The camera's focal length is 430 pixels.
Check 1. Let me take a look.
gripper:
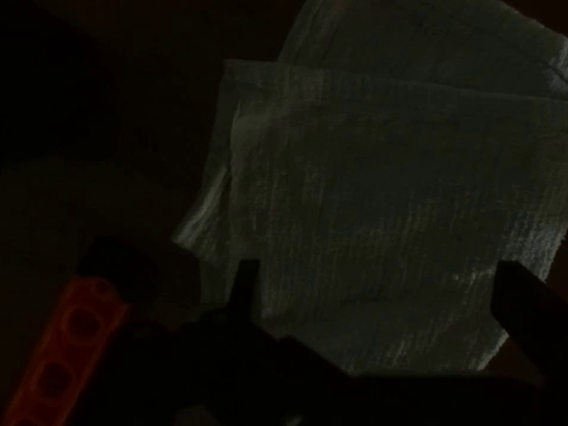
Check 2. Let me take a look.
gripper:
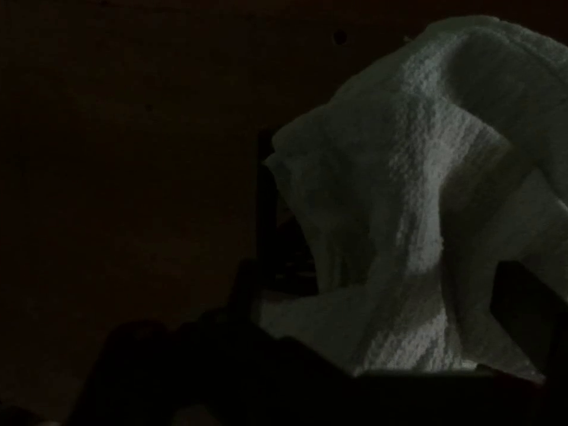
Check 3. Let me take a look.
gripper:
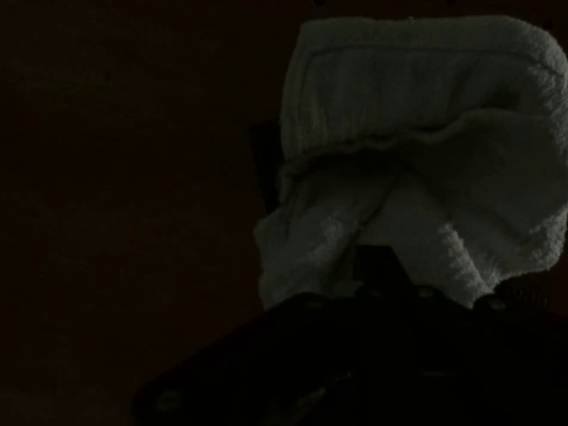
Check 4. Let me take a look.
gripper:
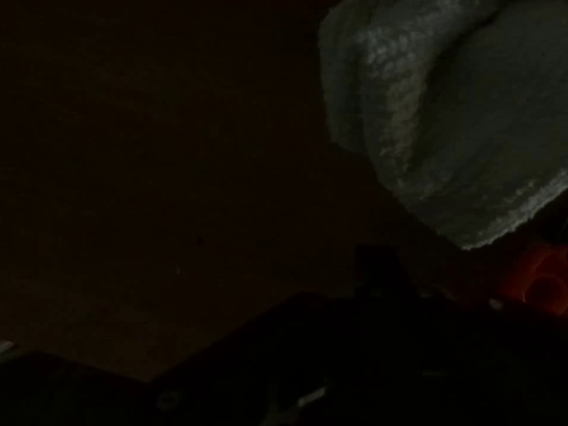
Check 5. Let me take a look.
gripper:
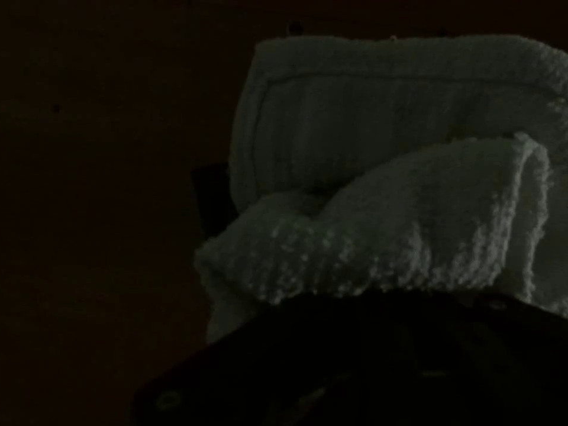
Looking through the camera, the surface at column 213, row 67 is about 276 millimetres away.
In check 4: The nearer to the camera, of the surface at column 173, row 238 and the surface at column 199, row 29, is the surface at column 199, row 29.
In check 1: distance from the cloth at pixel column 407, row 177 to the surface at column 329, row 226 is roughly 51 millimetres
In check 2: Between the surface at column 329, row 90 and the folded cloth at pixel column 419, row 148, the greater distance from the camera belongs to the surface at column 329, row 90.
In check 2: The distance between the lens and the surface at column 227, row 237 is 368 millimetres.
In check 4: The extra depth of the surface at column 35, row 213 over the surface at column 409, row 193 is 194 millimetres.
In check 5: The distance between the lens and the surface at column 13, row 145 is 298 millimetres.
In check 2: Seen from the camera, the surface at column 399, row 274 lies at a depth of 142 millimetres.
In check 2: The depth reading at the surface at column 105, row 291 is 433 millimetres.
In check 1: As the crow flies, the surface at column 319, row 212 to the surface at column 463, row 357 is 117 millimetres.
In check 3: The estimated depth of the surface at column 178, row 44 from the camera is 319 millimetres.
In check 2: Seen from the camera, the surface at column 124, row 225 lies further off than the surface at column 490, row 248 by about 240 millimetres.
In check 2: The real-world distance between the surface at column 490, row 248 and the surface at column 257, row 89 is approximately 218 millimetres.
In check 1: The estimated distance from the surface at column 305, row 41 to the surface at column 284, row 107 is 36 millimetres.
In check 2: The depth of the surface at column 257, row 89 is 326 millimetres.
